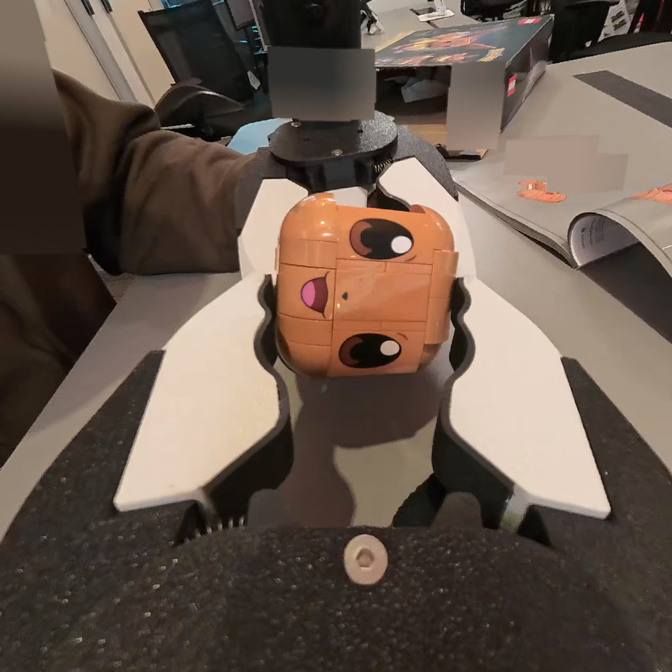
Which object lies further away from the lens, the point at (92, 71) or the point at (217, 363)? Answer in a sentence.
The point at (92, 71), it's more distant.
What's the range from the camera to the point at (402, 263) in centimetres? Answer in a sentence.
The point at (402, 263) sits about 11.2 cm away.
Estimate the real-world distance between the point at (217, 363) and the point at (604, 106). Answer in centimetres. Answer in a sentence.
My estimate is 57.6 cm.
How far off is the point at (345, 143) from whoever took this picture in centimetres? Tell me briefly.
About 19.4 cm.
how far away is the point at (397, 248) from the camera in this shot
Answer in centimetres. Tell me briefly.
About 11.2 cm.
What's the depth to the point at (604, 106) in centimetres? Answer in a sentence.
I'd say 41.7 cm.
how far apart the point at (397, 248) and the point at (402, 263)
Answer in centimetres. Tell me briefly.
Around 0.5 cm.
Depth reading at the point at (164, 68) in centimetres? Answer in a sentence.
The point at (164, 68) sits about 311.4 cm away.
